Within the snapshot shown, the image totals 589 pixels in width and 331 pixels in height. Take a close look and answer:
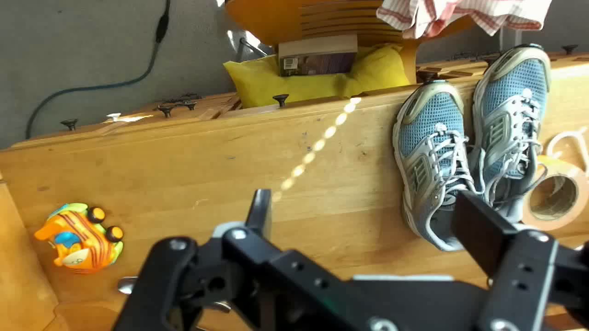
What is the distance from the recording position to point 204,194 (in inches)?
22.70

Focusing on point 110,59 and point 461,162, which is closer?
point 461,162

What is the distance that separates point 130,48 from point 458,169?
1209mm

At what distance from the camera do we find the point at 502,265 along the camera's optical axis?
0.094 metres

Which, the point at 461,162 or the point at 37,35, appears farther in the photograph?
the point at 37,35

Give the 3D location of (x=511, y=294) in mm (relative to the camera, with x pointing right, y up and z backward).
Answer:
(51, -30, -80)

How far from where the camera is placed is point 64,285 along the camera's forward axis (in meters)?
0.629

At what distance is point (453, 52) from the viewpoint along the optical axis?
1238mm

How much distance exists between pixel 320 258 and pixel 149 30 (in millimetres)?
1056

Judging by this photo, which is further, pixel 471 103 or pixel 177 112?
pixel 177 112

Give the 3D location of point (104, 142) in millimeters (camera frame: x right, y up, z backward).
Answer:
(-313, 40, -549)

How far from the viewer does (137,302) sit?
0.277 feet

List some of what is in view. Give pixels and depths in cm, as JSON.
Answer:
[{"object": "thick block", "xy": [322, 53], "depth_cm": 77.2}, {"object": "yellow cushion", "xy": [386, 73], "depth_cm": 78.4}]

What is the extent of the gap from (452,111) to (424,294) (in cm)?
45.7

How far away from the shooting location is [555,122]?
544 mm

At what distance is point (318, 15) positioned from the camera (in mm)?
678

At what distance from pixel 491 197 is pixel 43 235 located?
69.8 centimetres

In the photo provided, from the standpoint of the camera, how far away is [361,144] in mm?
554
